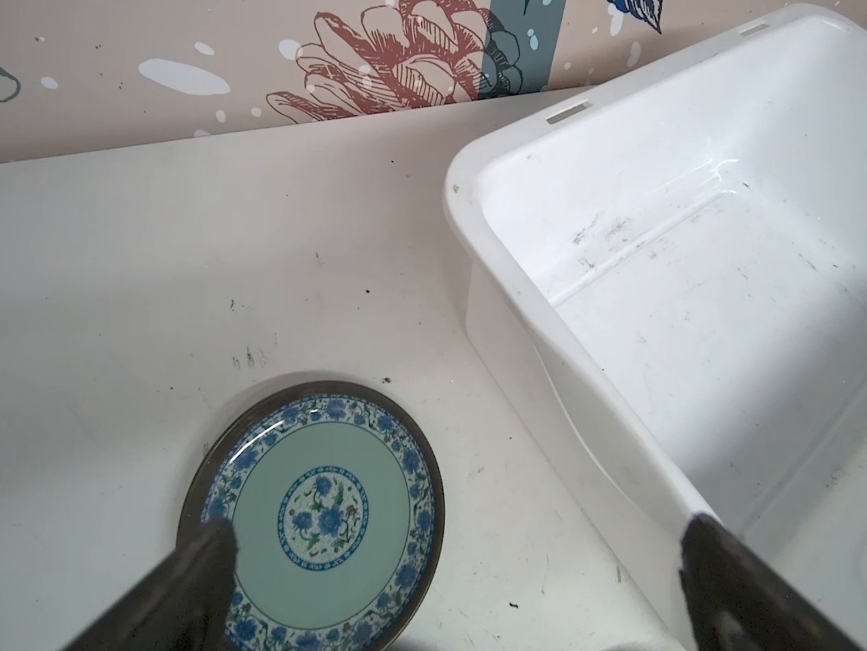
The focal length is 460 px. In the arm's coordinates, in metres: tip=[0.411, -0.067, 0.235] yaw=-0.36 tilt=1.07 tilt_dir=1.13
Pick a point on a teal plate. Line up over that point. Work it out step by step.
Teal plate: pixel (321, 480)
Where the gripper would land: (406, 584)
Gap right in the picture ≈ -0.056 m
Gap up in the picture ≈ 0.053 m
Picture right, in the arm's axes = (cos(yaw), sin(yaw)) = (cos(-0.36), sin(-0.36)) = (0.936, -0.352)
Picture up, in the arm's axes = (-sin(yaw), cos(yaw)) = (0.352, 0.936)
Move = gap right · picture right + gap up · picture up = -0.056 · (0.936, -0.352) + 0.053 · (0.352, 0.936) = (-0.034, 0.069) m
New position = tip + move = (0.411, -0.067) + (-0.034, 0.069) = (0.377, 0.002) m
Distance to move = √((-0.034)² + 0.069²) = 0.077 m
Already lined up (within 0.02 m)? 0.077 ≥ 0.02, so no
